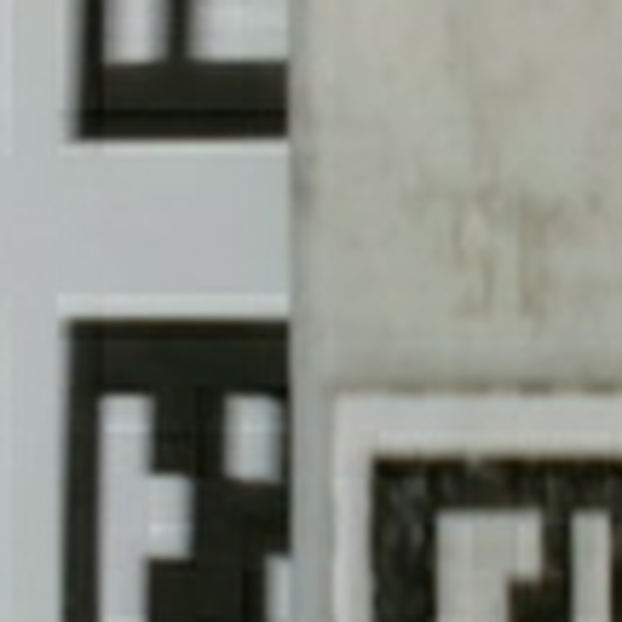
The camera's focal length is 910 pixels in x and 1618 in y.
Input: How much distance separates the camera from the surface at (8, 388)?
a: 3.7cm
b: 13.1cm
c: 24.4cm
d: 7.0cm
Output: b
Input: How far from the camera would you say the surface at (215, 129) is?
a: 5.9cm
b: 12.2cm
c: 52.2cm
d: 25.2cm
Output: b
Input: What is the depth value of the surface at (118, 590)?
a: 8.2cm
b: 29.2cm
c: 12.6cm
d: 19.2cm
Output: c
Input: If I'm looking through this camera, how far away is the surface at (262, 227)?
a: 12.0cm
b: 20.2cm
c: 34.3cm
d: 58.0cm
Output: a
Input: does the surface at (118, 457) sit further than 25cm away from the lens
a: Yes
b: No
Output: b
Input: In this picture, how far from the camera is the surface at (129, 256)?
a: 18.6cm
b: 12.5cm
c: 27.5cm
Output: b
